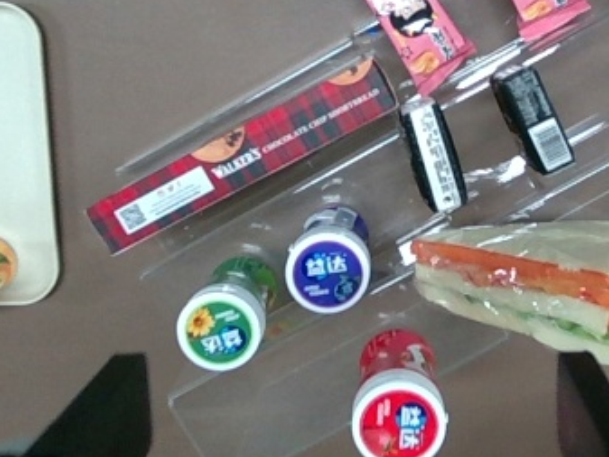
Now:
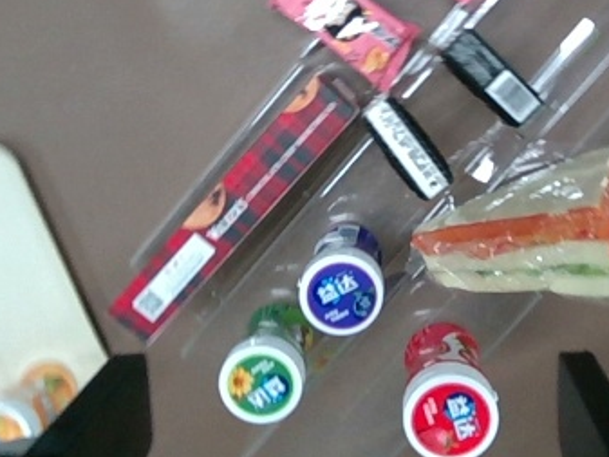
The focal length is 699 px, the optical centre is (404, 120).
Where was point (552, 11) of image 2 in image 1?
[602, 77]
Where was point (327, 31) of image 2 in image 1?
[391, 20]
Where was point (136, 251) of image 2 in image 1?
[124, 161]
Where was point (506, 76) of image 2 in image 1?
[551, 124]
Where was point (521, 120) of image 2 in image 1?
[549, 169]
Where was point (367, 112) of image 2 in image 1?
[410, 111]
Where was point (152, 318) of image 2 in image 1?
[129, 232]
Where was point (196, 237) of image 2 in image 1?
[199, 169]
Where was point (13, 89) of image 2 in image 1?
out of view
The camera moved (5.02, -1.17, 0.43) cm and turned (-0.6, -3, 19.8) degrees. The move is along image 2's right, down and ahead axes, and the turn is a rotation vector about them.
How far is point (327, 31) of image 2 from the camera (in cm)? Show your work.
In image 1: (391, 20)
Lens distortion: small
Without the rotation = (391, 20) rotated by (0.6, 3, -19.8) degrees = (393, 17)
Shift in x = 393 − 327 = 66 px
Pixels from centre = 393 − 404 = -11 px
Depth = (focal length × move right − pixels from centre × move ahead) / shift = (699 × 5.02 − (-11) × 0.43) / 66 = (3508.98 − (-4.73)) / 66 = 3513.71 / 66 = 53.2 cm
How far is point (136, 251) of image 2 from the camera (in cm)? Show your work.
In image 1: (124, 161)
Lens distortion: small
Without the rotation = (124, 161) rotated by (0.6, 3, -19.8) degrees = (194, 238)
Shift in x = 194 − 136 = 58 px
Pixels from centre = 194 − 404 = -210 px
Depth = (focal length × move right − pixels from centre × move ahead) / shift = (699 × 5.02 − (-210) × 0.43) / 58 = (3508.98 − (-90.3)) / 58 = 3599.28 / 58 = 62.1 cm
